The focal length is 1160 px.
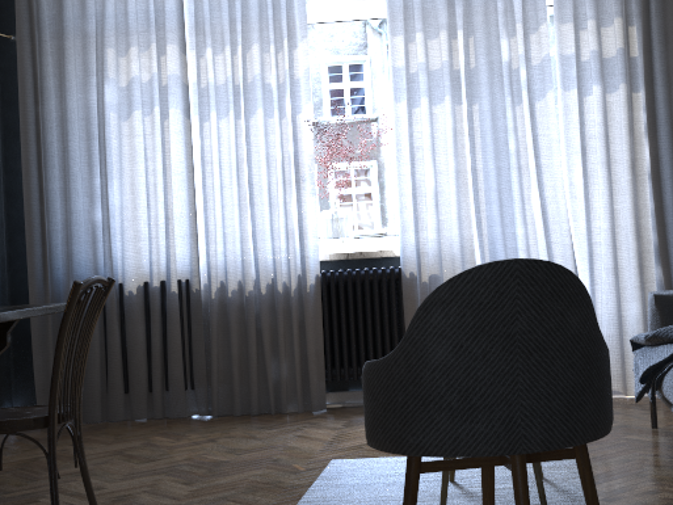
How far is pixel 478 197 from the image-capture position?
6061 millimetres

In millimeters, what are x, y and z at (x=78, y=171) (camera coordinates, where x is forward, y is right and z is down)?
(6459, -1406, -447)

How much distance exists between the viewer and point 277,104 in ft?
20.5

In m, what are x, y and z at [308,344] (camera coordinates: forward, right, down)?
(6.21, -0.14, 0.48)

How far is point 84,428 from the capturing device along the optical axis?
6.24 metres

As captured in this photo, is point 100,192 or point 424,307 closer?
point 424,307

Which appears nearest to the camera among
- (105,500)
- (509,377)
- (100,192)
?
(509,377)

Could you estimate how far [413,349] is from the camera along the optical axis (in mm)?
2750

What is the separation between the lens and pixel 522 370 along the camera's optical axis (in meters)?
2.69

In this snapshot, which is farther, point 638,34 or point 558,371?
point 638,34

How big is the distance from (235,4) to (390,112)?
105 centimetres

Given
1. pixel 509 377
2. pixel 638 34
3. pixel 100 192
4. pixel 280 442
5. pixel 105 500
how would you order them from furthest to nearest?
pixel 100 192 > pixel 638 34 > pixel 280 442 > pixel 105 500 > pixel 509 377

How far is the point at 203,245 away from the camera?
6.33 metres

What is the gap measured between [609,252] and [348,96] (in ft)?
5.67

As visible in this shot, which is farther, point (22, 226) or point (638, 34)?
point (22, 226)

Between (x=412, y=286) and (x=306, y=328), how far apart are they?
605 mm

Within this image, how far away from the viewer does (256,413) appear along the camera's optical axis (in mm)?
6256

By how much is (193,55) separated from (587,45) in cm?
211

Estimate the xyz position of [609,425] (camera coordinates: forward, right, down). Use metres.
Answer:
(2.87, 0.68, 0.43)

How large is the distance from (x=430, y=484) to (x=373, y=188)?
8.91ft

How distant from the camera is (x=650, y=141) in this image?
19.5 ft

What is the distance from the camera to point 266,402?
6298 mm

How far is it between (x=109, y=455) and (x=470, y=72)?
8.63 feet
